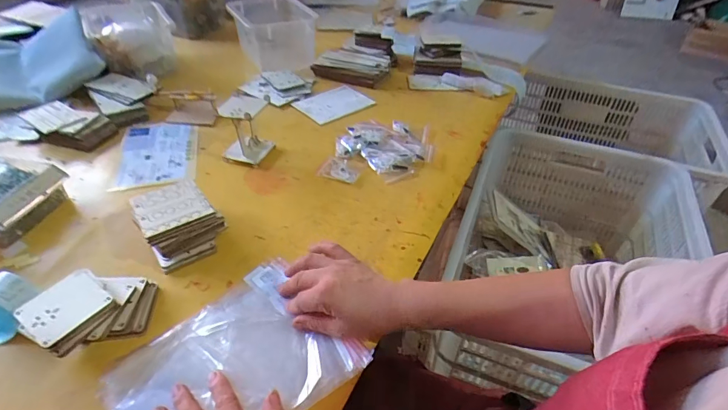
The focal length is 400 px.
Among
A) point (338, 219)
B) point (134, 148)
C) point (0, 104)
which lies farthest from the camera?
point (0, 104)

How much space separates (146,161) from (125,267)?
251 millimetres

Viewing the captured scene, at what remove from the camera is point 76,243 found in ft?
1.896

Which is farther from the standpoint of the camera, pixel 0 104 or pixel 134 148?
pixel 0 104

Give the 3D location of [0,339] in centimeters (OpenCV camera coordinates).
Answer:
(-41.6, 15.4, 46.4)

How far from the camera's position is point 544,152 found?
1.013 m

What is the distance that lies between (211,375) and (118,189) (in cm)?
40.1

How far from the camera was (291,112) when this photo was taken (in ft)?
2.900

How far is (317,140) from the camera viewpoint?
0.800m

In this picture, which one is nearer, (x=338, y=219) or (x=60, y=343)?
(x=60, y=343)

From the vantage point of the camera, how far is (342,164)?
71.0 centimetres

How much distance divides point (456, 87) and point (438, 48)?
11.9 cm

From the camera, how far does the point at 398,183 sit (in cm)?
68.7

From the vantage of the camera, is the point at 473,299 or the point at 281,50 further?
the point at 281,50

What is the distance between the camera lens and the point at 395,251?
1.865 feet

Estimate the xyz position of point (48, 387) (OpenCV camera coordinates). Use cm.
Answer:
(-32.7, 18.8, 41.9)

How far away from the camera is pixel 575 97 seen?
1.338m

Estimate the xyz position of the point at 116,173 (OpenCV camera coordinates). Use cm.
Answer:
(-44.2, -5.7, 72.5)

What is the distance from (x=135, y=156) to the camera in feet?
2.435

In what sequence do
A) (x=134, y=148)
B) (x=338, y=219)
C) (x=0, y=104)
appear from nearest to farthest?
(x=338, y=219) < (x=134, y=148) < (x=0, y=104)

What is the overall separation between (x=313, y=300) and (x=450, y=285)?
0.150 m

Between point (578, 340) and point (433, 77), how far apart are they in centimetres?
78.8

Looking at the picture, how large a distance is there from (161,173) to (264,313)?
370 millimetres
